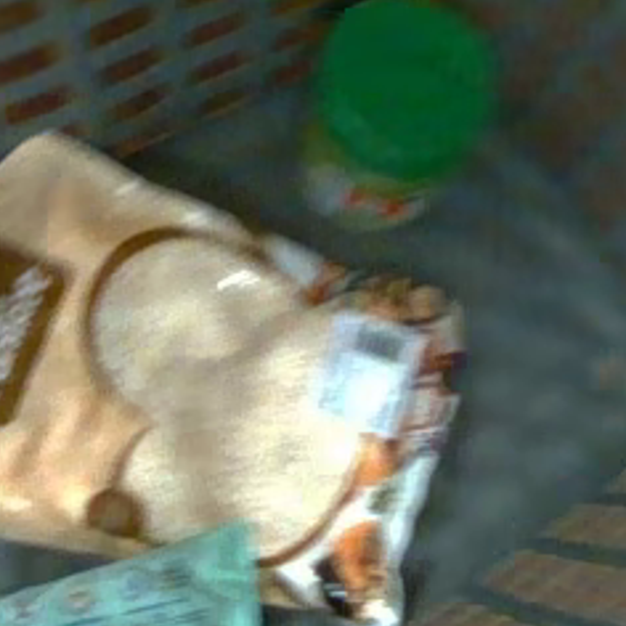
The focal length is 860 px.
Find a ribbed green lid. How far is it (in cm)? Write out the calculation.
Pixel: (409, 57)
Endpoints: (316, 87), (494, 87)
Apparent span = 494 - 316 = 178 px
Real span: about 6.8 cm
Distance = focal length * real span / apparent span = 860 * 6.8 / 178 = 32.9 cm
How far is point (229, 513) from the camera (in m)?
0.344
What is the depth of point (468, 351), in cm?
40.1
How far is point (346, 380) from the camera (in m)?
0.368
